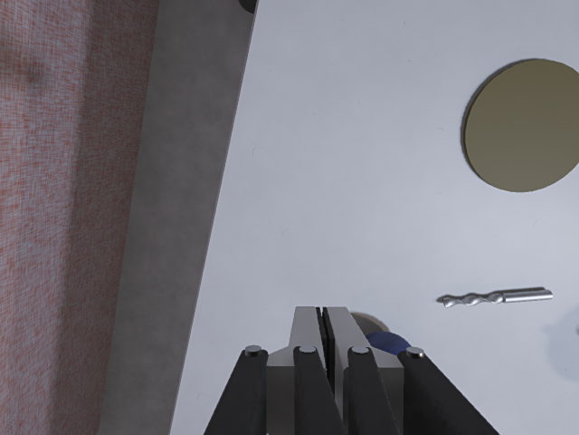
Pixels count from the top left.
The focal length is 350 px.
### Between the spot at pixel (520, 11) and the coaster at (525, 127), what's the distance in m?
about 0.085 m

### What's the straight distance from the spot at pixel (352, 62) over to the spot at pixel (79, 251) in m?
about 0.727 m

### From the camera, how far is the coaster at (525, 127) in m?
about 0.277 m

### Could you estimate how far the spot at pixel (453, 330) is from the camera in m?
about 0.328 m

### How far is it from the spot at pixel (125, 415) over to the spot at pixel (134, 375) in m?
about 0.160 m

